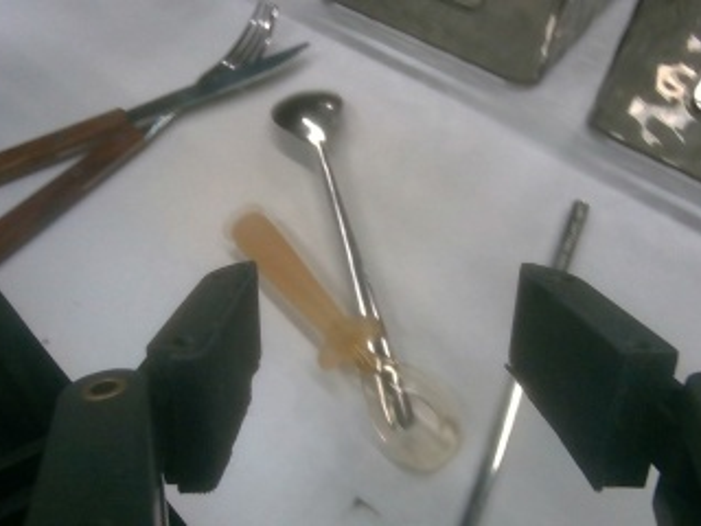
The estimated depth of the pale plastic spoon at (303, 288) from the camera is 18.9 centimeters.
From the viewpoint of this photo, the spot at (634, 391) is 6.9 centimeters away.
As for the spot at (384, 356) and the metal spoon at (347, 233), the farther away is the metal spoon at (347, 233).
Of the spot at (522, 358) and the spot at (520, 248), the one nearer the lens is the spot at (522, 358).
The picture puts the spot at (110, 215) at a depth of 23.1 centimeters.
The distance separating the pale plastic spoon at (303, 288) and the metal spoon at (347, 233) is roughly 3.5 centimeters.
